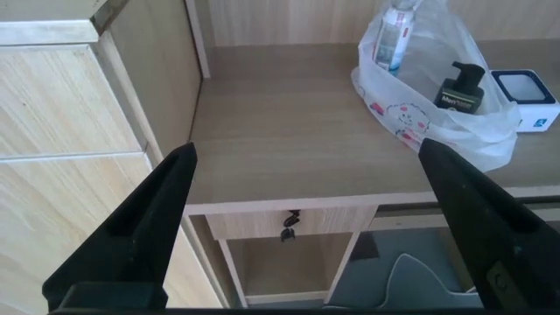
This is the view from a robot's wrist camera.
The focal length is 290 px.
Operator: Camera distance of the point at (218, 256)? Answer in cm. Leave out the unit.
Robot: 67.2
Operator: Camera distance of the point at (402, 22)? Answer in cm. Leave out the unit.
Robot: 47.0
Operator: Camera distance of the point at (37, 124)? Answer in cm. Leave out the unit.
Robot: 29.2
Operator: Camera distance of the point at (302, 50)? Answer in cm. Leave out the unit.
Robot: 67.9
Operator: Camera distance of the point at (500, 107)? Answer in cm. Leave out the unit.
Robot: 43.0
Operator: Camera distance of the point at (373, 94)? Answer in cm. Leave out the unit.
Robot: 49.7
